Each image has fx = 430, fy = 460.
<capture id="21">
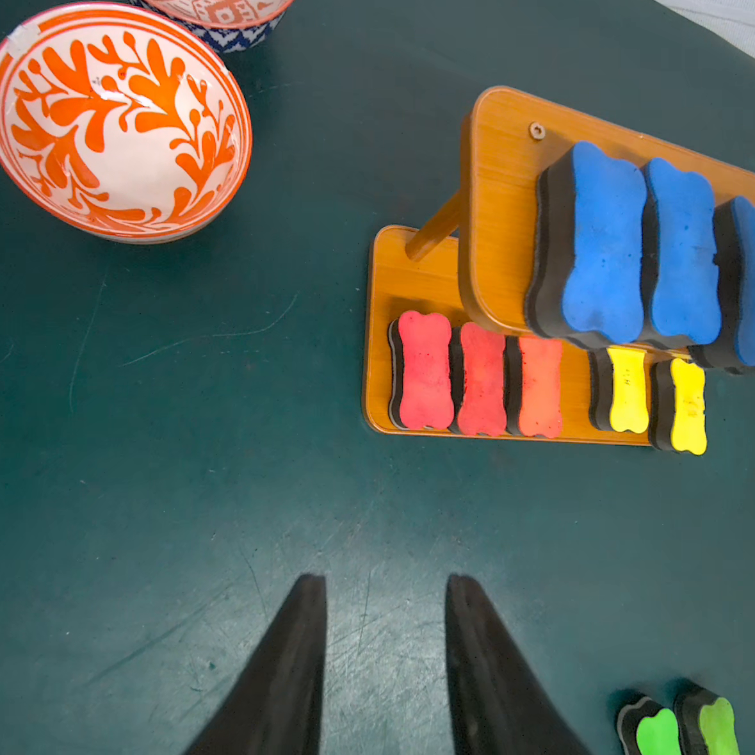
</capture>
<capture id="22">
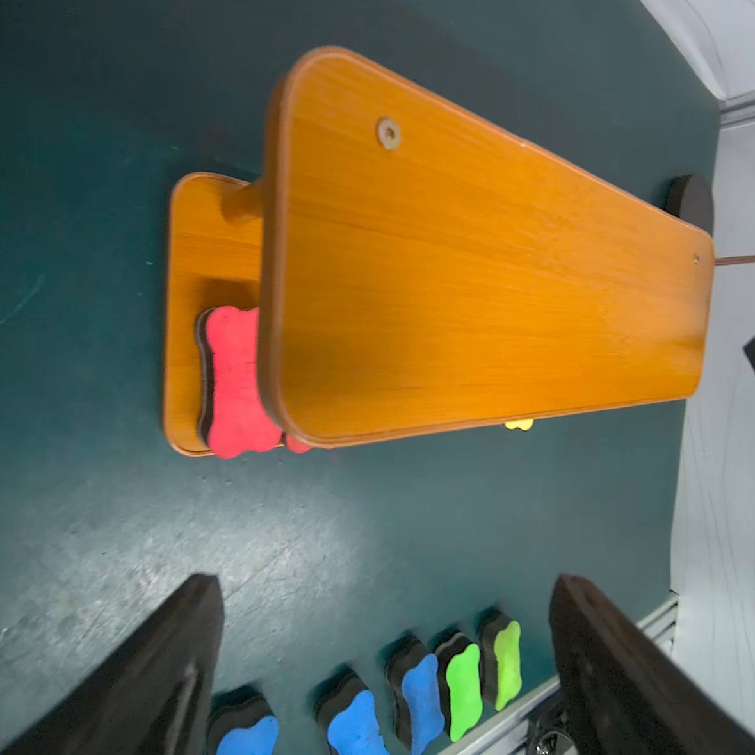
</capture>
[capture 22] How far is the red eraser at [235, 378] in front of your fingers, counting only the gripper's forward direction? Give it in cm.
12.4 cm

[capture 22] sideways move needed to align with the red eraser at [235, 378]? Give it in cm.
7.5 cm to the left

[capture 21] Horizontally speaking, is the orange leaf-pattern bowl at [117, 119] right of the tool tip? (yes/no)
No

